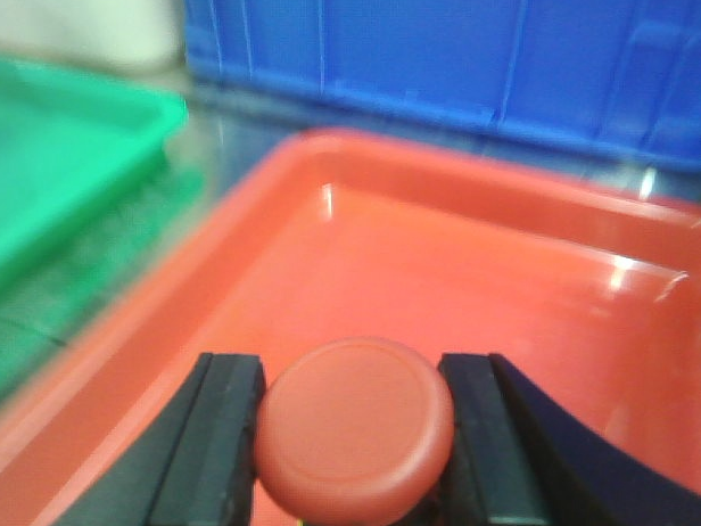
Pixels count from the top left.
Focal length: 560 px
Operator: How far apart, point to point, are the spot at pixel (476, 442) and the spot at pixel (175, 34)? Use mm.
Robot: 492
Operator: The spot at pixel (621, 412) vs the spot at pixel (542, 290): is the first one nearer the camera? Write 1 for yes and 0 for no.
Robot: 1
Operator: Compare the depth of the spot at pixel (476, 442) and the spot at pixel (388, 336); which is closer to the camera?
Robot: spot at pixel (476, 442)
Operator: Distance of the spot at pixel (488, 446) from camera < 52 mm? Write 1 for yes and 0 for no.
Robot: 0
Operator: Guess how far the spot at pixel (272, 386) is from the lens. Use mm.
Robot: 100
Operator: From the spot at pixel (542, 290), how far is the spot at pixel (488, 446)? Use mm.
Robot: 213
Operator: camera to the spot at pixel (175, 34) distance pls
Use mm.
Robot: 489
